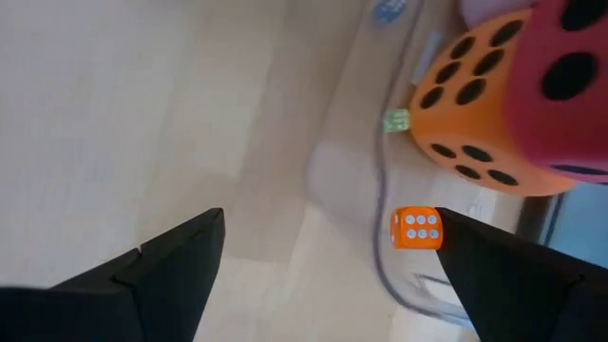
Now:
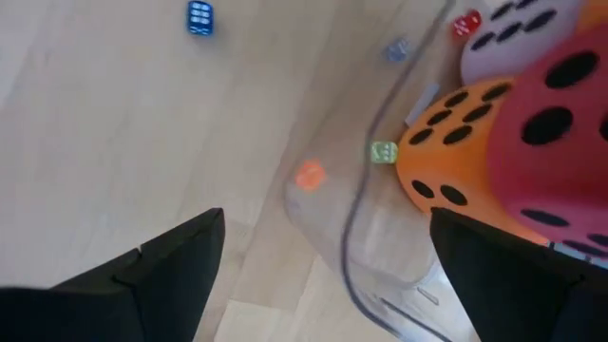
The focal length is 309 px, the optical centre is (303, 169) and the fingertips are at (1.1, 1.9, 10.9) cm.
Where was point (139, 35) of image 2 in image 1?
out of view
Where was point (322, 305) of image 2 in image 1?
[318, 254]
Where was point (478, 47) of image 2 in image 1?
out of view
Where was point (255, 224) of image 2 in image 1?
[236, 174]
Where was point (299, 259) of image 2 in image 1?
[290, 208]
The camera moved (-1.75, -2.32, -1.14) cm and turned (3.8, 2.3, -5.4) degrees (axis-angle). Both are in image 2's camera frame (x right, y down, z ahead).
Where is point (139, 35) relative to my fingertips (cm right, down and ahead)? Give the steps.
Match in image 1: out of view, so can't triangulate
Estimated depth ~ 16.6 cm
Right of the camera = (x - centre x) * depth / focal length = (139 - 303) * 16.6 / 309 = -8.8 cm
Down from the camera = (y - centre y) * depth / focal length = (35 - 169) * 16.6 / 309 = -7.2 cm
From the fingertips = (right, down, depth) - fingertips = (-8.8, -7.2, 16.6) - (1.1, 1.9, 10.9) = (-9.9, -9.1, 5.7) cm
Between the fingers? no
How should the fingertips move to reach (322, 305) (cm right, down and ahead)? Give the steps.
Match in image 1: (318, 254)
Lens distortion: small
With the camera's turn undone = (318, 254) rotated by (-3.8, -2.3, 5.4) degrees = (297, 277)
Parallax in y = 277 - 305 = -28 px
Pixels from centre = 277 - 169 = 108 px
Depth = (focal length * move down - pixels from centre * move ahead) / parallax = (309 * (-2.32) - 108 * (-1.14)) / (-28) = (-716.88 - (-123.12)) / (-28) = -593.76 / (-28) = 21.2 cm
Right of the camera = (x - centre x) * depth / focal length = (322 - 303) * 21.2 / 309 = 1.3 cm
Down from the camera = (y - centre y) * depth / focal length = (305 - 169) * 21.2 / 309 = 9.3 cm
From the fingertips = (right, down, depth) - fingertips = (1.3, 9.3, 21.2) - (1.1, 1.9, 10.9) = (0.2, 7.4, 10.3) cm
Between the fingers? no
